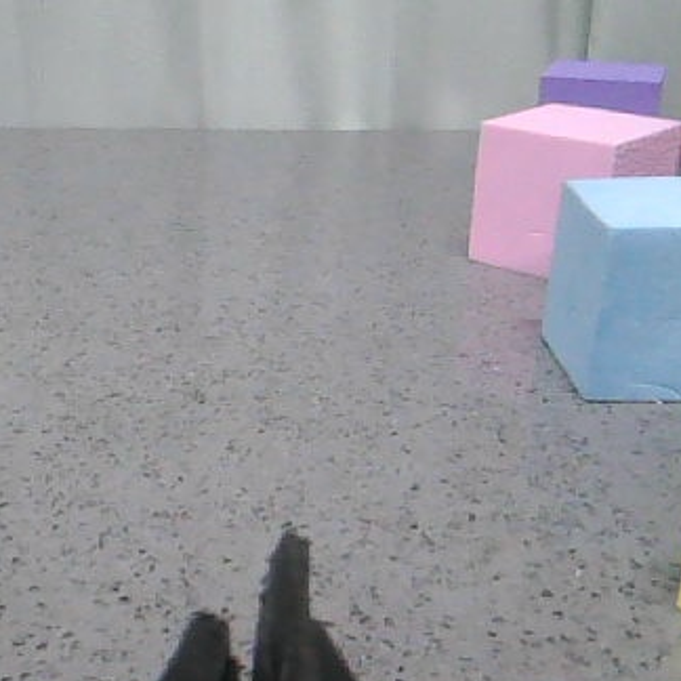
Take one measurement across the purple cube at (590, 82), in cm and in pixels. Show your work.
Real size: about 6.0 cm
Endpoints: (542, 76), (661, 91)
Apparent size = sqrt((661 - 542)^2 + (91 - 76)^2) = 120 px
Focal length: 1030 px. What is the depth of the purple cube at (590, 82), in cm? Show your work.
Depth = focal length * real size / apparent size = 1030 * 6.0 / 120 = 51.5 cm
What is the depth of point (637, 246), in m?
0.32
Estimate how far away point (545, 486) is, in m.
0.29
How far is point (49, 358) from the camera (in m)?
0.37
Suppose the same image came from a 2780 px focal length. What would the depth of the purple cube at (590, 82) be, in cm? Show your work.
Depth = focal length * real size / apparent size = 2780 * 6.0 / 120 = 139.0 cm
